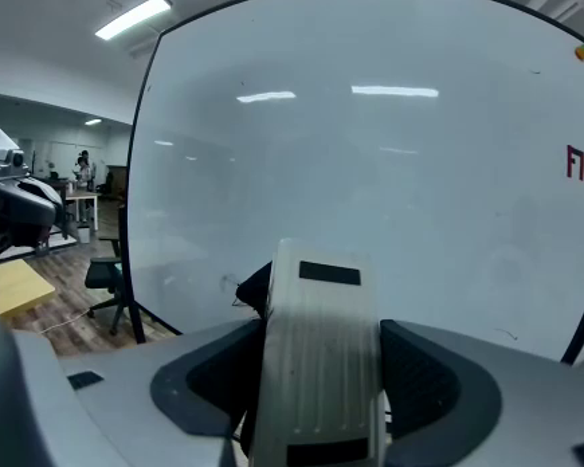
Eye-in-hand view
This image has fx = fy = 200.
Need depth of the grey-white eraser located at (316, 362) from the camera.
Approx. 8.1cm
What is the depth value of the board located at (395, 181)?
Approx. 27.7cm
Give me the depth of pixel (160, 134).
Approx. 46.2cm
